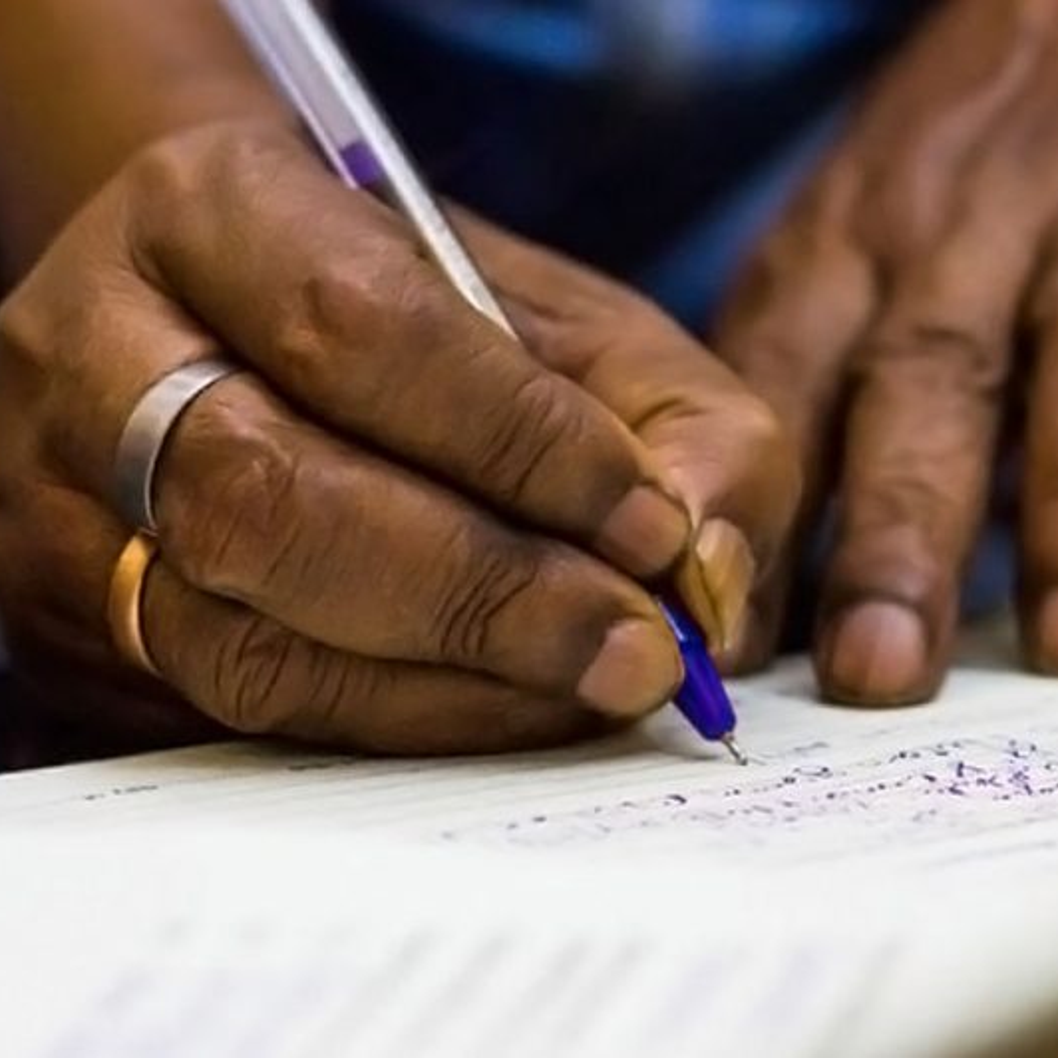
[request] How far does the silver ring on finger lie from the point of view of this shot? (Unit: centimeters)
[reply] I'd say 48.1 cm.
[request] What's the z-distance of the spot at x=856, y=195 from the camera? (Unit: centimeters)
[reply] That's 64.7 cm.
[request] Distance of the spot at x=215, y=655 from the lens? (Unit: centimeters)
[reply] Close to 49.1 cm.
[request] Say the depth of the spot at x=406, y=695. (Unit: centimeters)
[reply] It's 49.2 cm away.
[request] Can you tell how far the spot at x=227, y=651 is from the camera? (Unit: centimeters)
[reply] It's about 49.0 cm away.
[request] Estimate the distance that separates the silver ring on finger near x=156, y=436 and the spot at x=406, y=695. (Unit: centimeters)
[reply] I get 4.5 cm.
